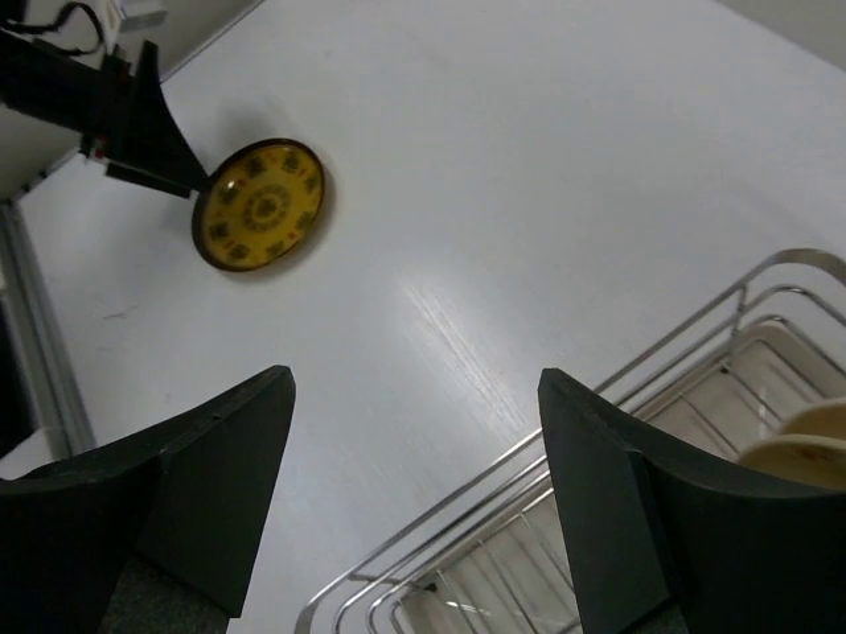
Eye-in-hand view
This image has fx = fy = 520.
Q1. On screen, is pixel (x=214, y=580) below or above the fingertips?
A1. Below.

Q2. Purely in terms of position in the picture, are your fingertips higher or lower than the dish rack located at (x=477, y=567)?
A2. Higher.

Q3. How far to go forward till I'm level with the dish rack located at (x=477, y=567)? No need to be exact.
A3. Roughly 0.01m.

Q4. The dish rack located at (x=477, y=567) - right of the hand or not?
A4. Yes.

